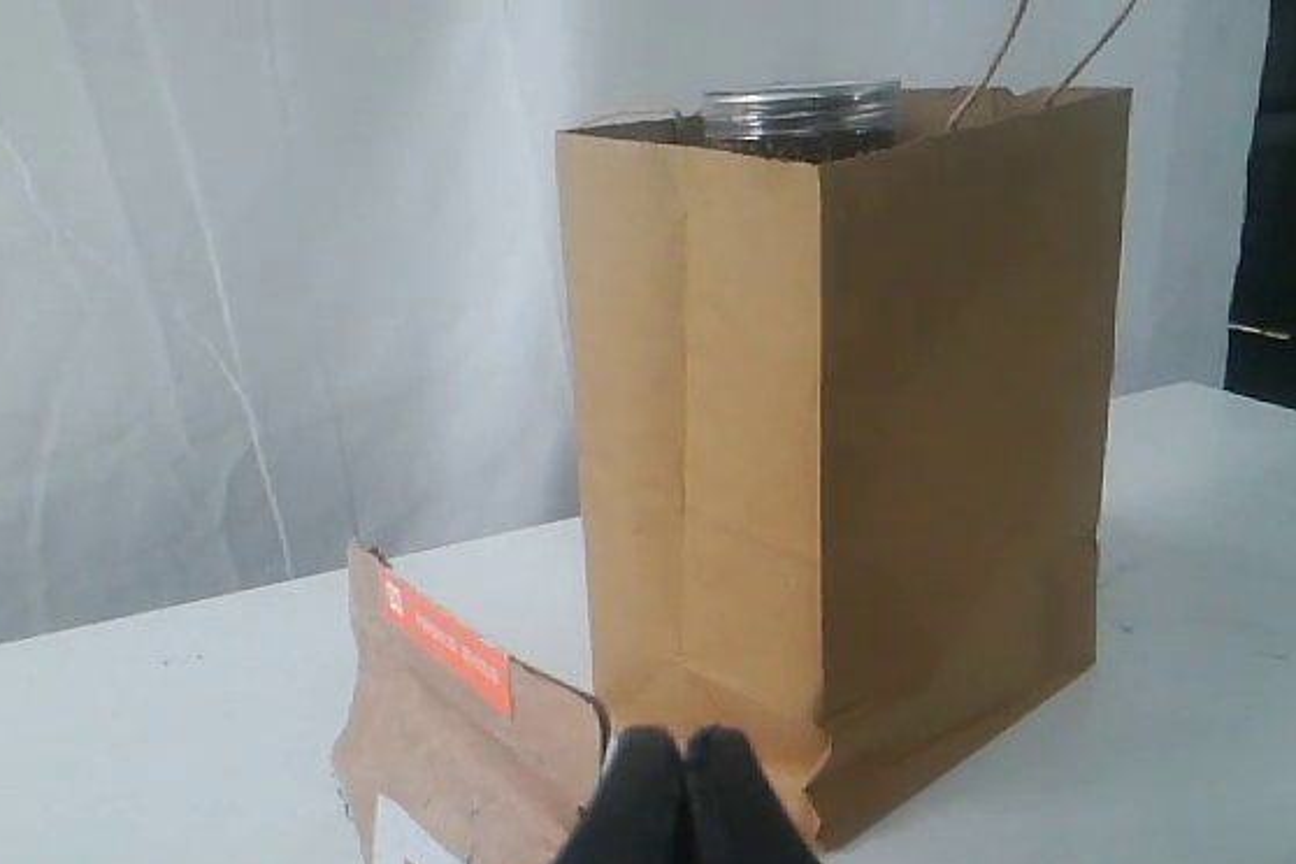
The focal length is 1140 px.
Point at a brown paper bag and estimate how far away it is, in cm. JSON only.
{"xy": [846, 361], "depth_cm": 35.6}
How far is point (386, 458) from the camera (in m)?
0.836
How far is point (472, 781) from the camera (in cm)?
28.5
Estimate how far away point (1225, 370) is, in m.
1.078
